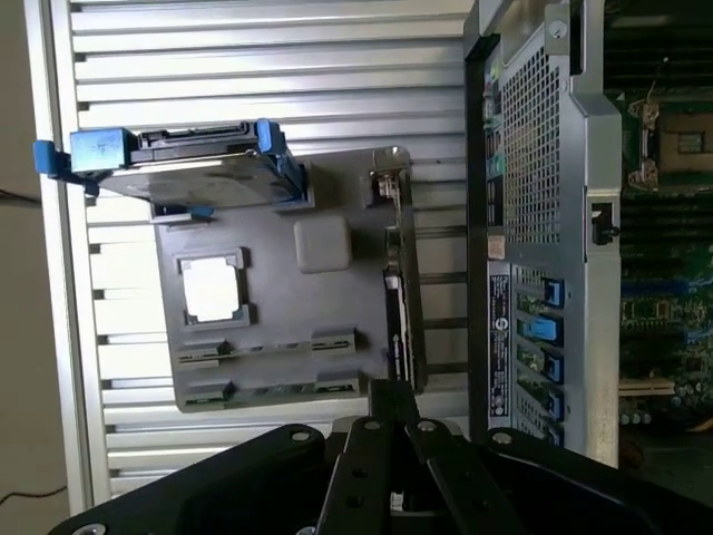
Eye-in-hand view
I'd like to know which is nearer the camera: the holder at [277, 301] or the hard drive at [177, 166].
=> the hard drive
In terms of distance to the camera, which is greater: the spot at pixel [174, 280] or the spot at pixel [529, 87]?
=> the spot at pixel [174, 280]
Camera distance of the spot at pixel [490, 301] (cm)?
=> 36.1 centimetres
Depth of the spot at pixel [709, 198] from the viewer (cm)?
=> 35.4 centimetres
How far from the camera would you say the spot at pixel [661, 128] is (cm)?
=> 35.0 centimetres
